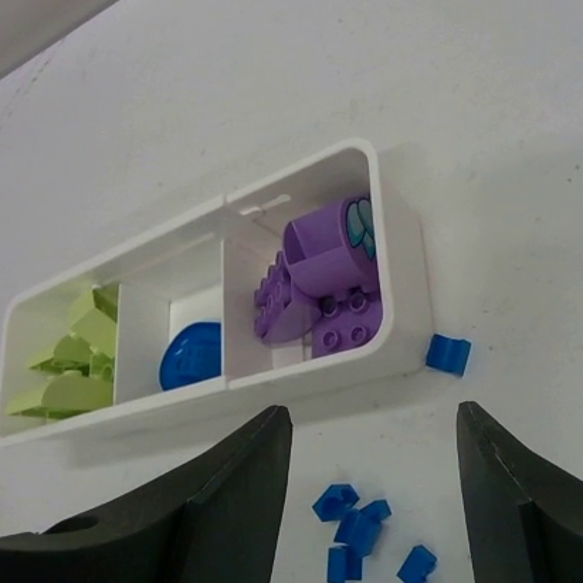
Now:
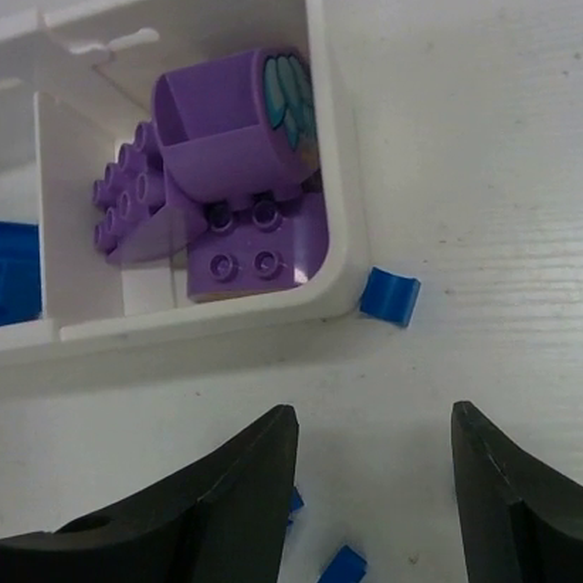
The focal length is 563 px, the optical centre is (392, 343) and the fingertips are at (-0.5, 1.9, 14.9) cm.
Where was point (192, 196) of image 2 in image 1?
[308, 294]
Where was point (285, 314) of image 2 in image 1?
[367, 367]
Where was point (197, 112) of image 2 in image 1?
[310, 241]
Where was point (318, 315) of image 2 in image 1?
[399, 371]
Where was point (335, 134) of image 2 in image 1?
[385, 246]
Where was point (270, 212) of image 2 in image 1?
[360, 300]
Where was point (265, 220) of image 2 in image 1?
[358, 306]
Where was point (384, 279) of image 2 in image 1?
[443, 341]
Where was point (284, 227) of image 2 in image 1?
[371, 310]
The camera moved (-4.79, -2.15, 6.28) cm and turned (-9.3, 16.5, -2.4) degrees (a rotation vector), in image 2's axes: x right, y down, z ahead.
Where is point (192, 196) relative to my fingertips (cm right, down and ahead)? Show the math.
Same point in image 1: (308, 294)
Lens distortion: small
Without the rotation = (308, 294) rotated by (9.3, -16.5, 2.4) degrees = (128, 182)
Shift in x = 128 - 192 = -64 px
Pixels from centre = 128 - 392 = -264 px
Depth = (focal length × move right - pixels from centre × move ahead) / shift = (563 × (-4.79) - (-264) × 6.28) / (-64) = (-2696.77 - (-1657.92)) / (-64) = -1038.85 / (-64) = 16.2 cm
Right of the camera = (x - centre x) × depth / focal length = (192 - 392) × 16.2 / 563 = -5.8 cm
Down from the camera = (y - centre y) × depth / focal length = (196 - 343) × 16.2 / 563 = -4.2 cm
From the fingertips = (right, down, depth) - fingertips = (-5.8, -4.2, 16.2) - (-0.5, 1.9, 14.9) = (-5.3, -6.1, 1.3) cm
Between the fingers? no
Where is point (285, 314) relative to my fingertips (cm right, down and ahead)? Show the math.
Same point in image 1: (367, 367)
Lens distortion: small
Without the rotation = (367, 367) rotated by (9.3, -16.5, 2.4) degrees = (198, 269)
Shift in x = 198 - 285 = -87 px
Pixels from centre = 198 - 392 = -194 px
Depth = (focal length × move right - pixels from centre × move ahead) / shift = (563 × (-4.79) - (-194) × 6.28) / (-87) = (-2696.77 - (-1218.32)) / (-87) = -1478.45 / (-87) = 17.0 cm
Right of the camera = (x - centre x) × depth / focal length = (285 - 392) × 17.0 / 563 = -3.2 cm
Down from the camera = (y - centre y) × depth / focal length = (314 - 343) × 17.0 / 563 = -0.9 cm
From the fingertips = (right, down, depth) - fingertips = (-3.2, -0.9, 17.0) - (-0.5, 1.9, 14.9) = (-2.7, -2.8, 2.1) cm
Between the fingers? no
